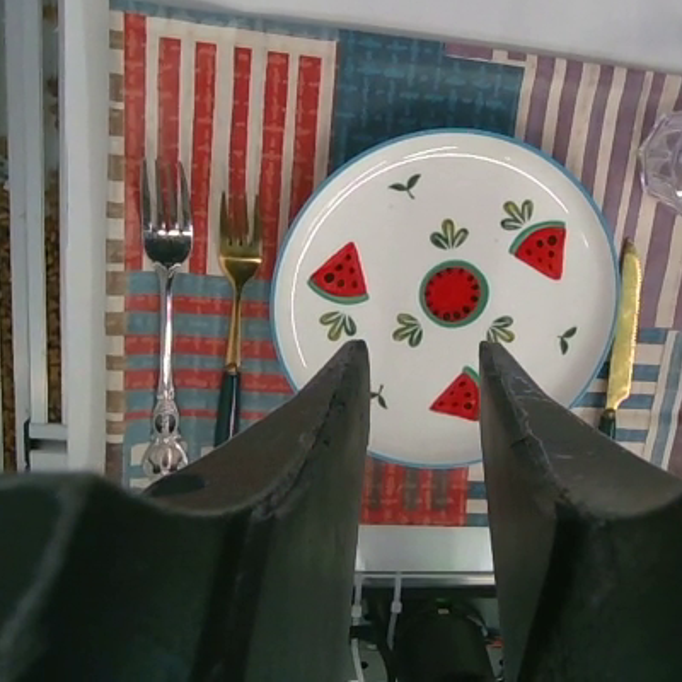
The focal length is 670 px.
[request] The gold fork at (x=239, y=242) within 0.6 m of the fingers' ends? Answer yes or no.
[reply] yes
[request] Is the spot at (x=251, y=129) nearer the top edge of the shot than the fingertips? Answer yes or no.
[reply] yes
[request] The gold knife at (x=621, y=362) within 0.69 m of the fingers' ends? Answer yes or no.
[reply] yes
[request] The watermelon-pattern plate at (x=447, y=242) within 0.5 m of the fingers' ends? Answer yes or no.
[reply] yes
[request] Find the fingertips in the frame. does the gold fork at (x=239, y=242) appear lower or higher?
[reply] higher
